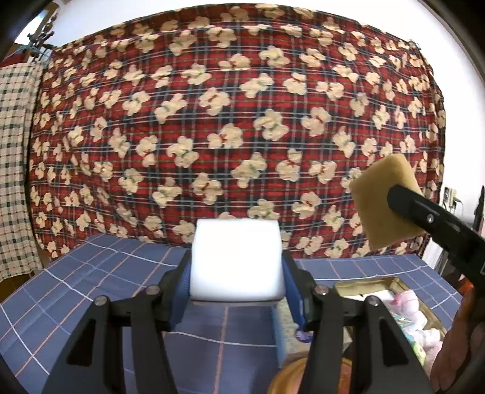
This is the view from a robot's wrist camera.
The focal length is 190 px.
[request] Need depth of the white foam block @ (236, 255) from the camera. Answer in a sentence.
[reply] The distance from the camera to the white foam block @ (236, 255) comes out to 4.2 in.
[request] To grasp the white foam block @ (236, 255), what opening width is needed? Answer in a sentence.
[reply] The white foam block @ (236, 255) is roughly 2.1 in across.
